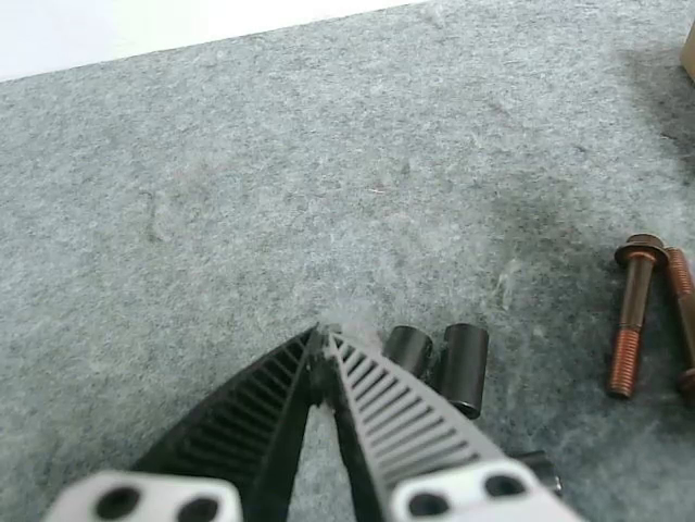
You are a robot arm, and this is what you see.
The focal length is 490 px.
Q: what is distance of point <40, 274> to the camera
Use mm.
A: 266
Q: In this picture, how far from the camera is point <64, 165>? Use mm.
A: 327
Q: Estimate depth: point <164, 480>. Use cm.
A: 7.6
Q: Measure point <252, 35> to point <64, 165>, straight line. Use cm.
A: 18.5
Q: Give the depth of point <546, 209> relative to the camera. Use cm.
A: 24.8
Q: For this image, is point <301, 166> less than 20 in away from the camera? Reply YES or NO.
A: YES
